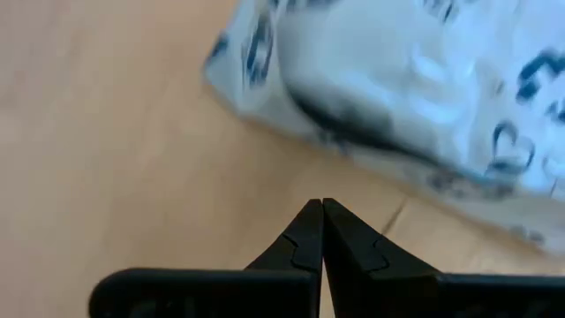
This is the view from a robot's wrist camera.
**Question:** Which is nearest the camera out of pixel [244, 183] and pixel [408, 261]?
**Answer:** pixel [408, 261]

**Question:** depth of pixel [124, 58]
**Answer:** roughly 10.7 cm

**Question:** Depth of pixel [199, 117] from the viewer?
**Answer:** roughly 11.1 cm

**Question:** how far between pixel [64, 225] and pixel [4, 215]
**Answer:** roughly 1.8 cm

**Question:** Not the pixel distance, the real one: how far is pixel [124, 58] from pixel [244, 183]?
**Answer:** roughly 6.5 cm

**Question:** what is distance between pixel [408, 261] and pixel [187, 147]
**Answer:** roughly 8.4 cm

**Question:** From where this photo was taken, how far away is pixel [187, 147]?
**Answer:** roughly 10.9 cm

